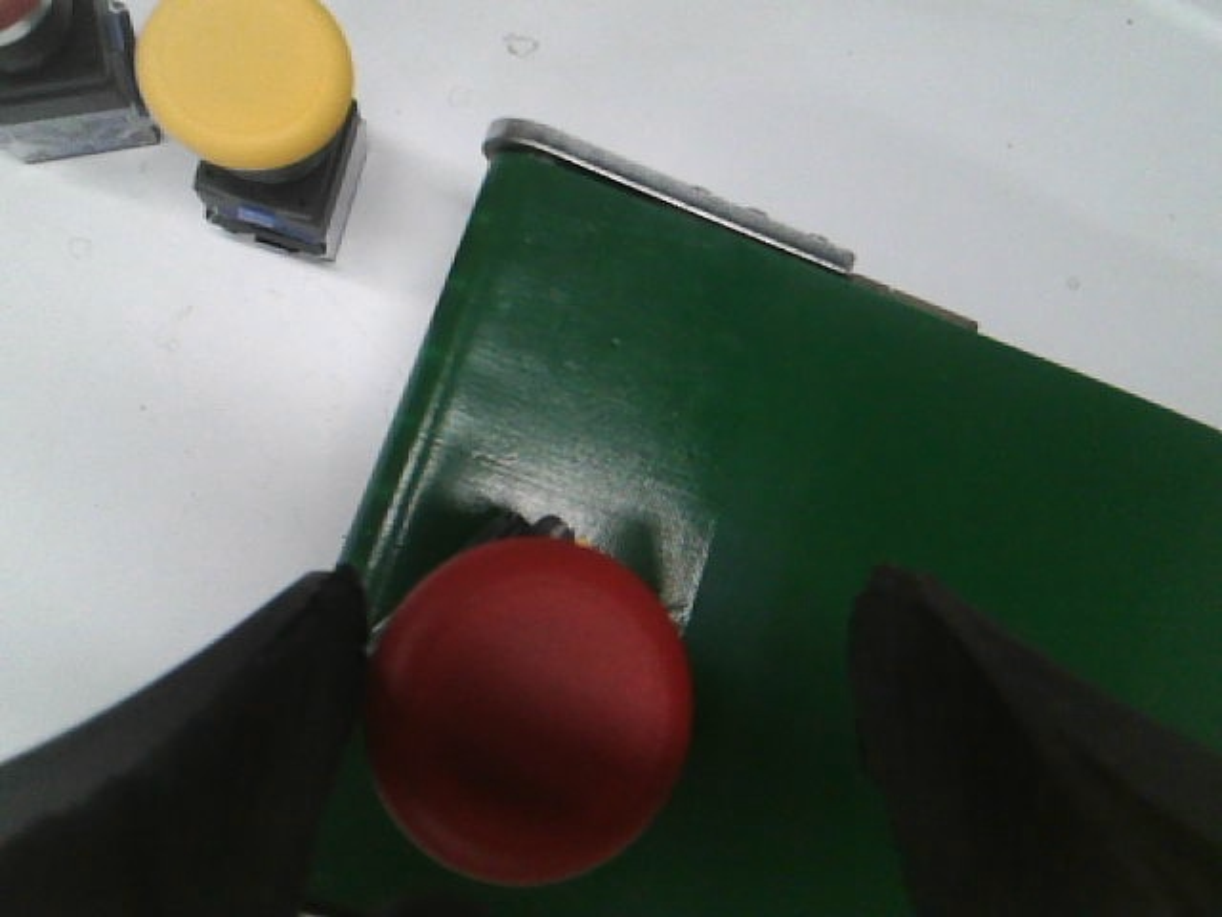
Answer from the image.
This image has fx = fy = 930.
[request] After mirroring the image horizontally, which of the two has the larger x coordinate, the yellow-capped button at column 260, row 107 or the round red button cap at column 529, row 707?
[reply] the yellow-capped button
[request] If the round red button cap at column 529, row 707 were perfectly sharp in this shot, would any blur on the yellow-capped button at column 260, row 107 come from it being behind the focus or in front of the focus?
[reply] behind the focus
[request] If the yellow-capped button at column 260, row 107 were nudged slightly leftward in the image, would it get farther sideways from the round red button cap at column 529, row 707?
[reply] yes
